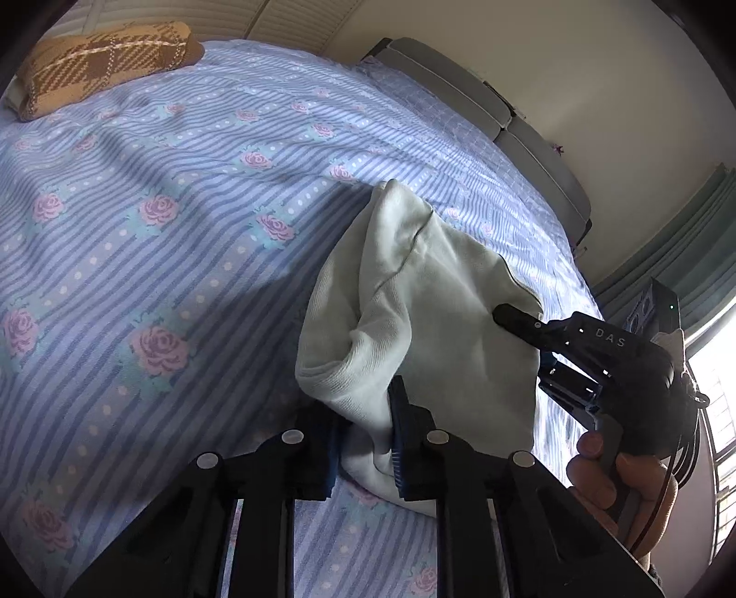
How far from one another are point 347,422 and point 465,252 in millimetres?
148

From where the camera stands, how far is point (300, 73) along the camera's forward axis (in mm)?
333

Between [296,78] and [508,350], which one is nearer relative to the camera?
[508,350]

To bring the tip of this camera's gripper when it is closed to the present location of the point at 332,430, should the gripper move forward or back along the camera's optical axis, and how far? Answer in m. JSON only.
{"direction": "back", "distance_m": 0.049}

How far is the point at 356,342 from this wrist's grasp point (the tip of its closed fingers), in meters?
0.04

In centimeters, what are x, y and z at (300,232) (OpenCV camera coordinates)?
(-3.4, -4.3, 14.5)

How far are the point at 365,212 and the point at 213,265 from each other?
0.313 ft

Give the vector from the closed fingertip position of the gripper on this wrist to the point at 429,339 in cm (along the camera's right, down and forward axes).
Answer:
(3.4, -2.1, 1.3)

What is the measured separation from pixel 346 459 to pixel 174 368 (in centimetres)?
7.1

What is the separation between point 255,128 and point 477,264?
0.20 meters

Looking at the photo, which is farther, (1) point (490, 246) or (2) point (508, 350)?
(1) point (490, 246)

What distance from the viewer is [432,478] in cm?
6.5

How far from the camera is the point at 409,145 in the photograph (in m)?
0.35

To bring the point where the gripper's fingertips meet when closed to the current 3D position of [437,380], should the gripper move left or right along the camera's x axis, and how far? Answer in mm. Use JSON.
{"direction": "right", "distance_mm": 37}

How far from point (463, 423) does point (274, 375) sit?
0.09m

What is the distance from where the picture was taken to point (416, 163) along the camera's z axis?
10.90 inches

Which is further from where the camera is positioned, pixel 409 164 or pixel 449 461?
pixel 409 164

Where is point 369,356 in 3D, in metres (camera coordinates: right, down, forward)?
(0.002, 0.015, 0.098)

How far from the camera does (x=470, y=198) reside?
0.33 meters

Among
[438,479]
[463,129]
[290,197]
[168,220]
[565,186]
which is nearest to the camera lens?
[438,479]

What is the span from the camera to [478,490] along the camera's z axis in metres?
0.05

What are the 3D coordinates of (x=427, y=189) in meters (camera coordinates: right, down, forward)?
(0.064, -0.126, 0.265)

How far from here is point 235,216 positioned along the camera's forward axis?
123mm

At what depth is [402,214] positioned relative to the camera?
0.561 feet

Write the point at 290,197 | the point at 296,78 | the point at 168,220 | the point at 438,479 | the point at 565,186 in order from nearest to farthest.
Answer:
the point at 438,479
the point at 168,220
the point at 290,197
the point at 296,78
the point at 565,186

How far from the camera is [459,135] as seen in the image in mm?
1011

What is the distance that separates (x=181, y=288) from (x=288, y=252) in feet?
0.18
